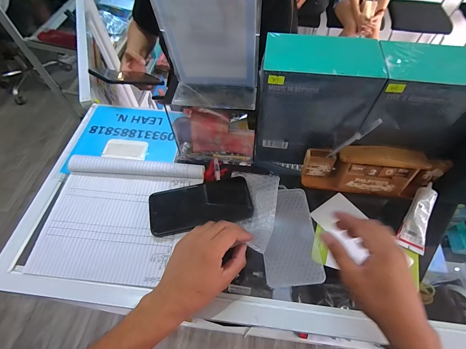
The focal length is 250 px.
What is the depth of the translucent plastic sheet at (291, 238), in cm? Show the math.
Endpoints: (285, 188), (296, 286)
Real size ≈ 16.8 cm
Size in pixels = √((296 - 285)² + (286 - 188)²) = 99 px
Depth = focal length · real size / size in pixels = 250 · 16.8 / 99 = 42.4 cm
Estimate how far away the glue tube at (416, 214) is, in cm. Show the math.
Endpoints: (429, 182), (413, 252)
Real size ≈ 12.1 cm
Size in pixels = √((429 - 413)² + (252 - 182)²) = 72 px
Depth = focal length · real size / size in pixels = 250 · 12.1 / 72 = 42.0 cm
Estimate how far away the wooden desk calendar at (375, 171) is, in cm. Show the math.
Endpoints: (304, 157), (444, 173)
Real size ≈ 25.0 cm
Size in pixels = √((444 - 304)² + (173 - 157)²) = 141 px
Depth = focal length · real size / size in pixels = 250 · 25.0 / 141 = 44.3 cm
